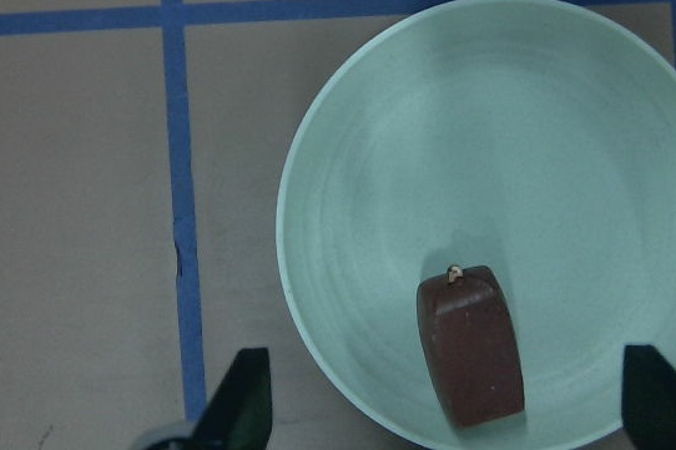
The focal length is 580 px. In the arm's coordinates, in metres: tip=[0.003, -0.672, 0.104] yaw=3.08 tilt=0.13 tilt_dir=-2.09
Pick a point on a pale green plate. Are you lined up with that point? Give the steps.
Pale green plate: at (509, 132)
Going straight down, the gripper lands at: (416, 293)
Offset right in the picture ≈ 0.047 m
Offset up in the picture ≈ 0.067 m
Picture right, in the arm's axes = (cos(yaw), sin(yaw)) = (cos(3.08), sin(3.08)) = (-0.998, 0.062)
Picture up, in the arm's axes = (-sin(yaw), cos(yaw)) = (-0.062, -0.998)
Move = offset right × picture right + offset up × picture up = 0.047 × (-0.998, 0.062) + 0.067 × (-0.062, -0.998) = (-0.051, -0.064) m
Target = tip + move = (0.003, -0.672) + (-0.051, -0.064) = (-0.048, -0.736) m
Distance to move = √((-0.051)² + (-0.064)²) = 0.082 m
Lined up (within 0.02 m)? 0.082 ≥ 0.02, so no
